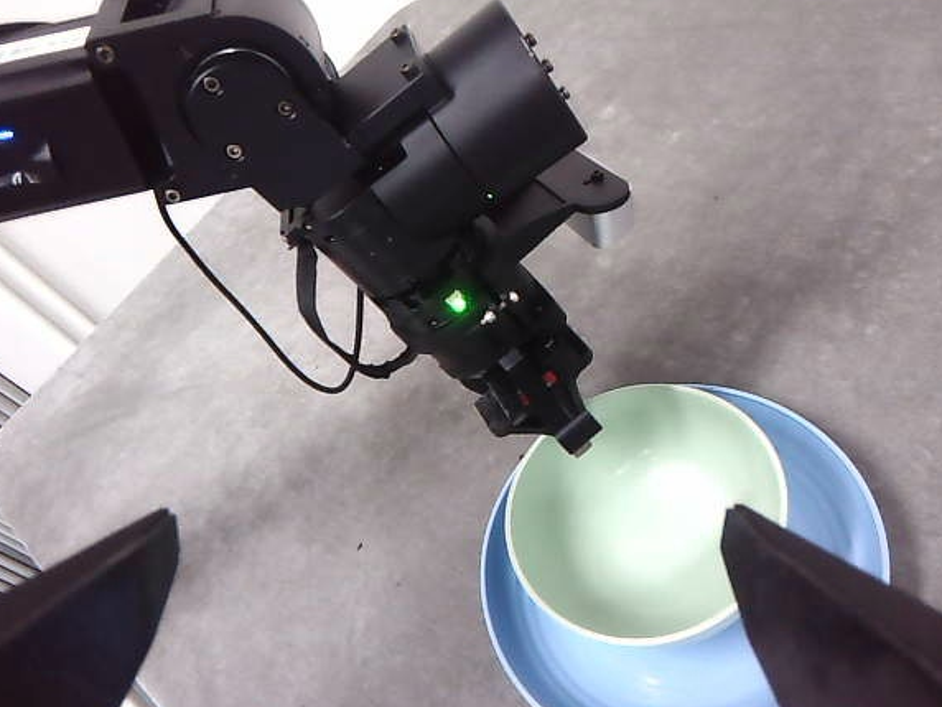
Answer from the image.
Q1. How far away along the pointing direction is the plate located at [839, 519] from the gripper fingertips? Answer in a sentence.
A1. The forward offset of the plate located at [839, 519] from the gripper's fingertips along the tool axis is 20.3 cm.

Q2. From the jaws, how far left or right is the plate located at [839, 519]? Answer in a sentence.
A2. The lateral move that lines the hand up with the plate located at [839, 519] is 18.8 cm right.

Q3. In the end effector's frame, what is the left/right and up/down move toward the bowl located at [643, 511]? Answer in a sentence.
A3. To center the bowl located at [643, 511] on the tool axis, the gripper moves 10.6 cm right and 15.8 cm down.

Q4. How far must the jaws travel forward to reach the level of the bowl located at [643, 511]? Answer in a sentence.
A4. The approach depth from the fingertips to the bowl located at [643, 511] is about 24.4 cm.

